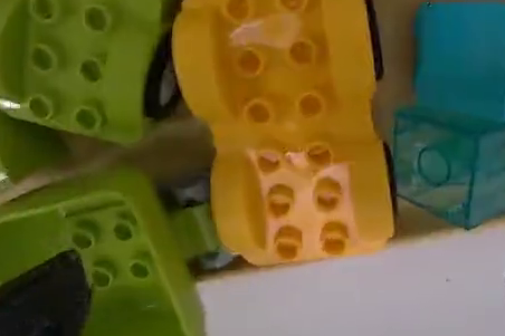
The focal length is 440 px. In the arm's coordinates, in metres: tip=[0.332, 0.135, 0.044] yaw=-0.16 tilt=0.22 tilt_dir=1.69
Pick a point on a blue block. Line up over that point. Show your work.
Blue block: pixel (458, 164)
Going straight down, the gripper lands at: (309, 185)
Error right in the image ≈ 0.046 m
Error up in the image ≈ 0.007 m
Image right, in the arm's axes = (cos(yaw), sin(yaw)) = (cos(-0.16), sin(-0.16)) = (0.987, -0.159)
Image up, in the arm's axes = (-sin(yaw), cos(yaw)) = (0.159, 0.987)
Move = error right × image right + error up × image up = 0.046 × (0.987, -0.159) + 0.007 × (0.159, 0.987) = (0.047, 0.000) m
Target = tip + move = (0.332, 0.135) + (0.047, 0.000) = (0.379, 0.135) m
Distance to move = √(0.047² + 0.000²) = 0.047 m
Lined up to begin with (within 0.02 m)? 0.047 ≥ 0.02, so no
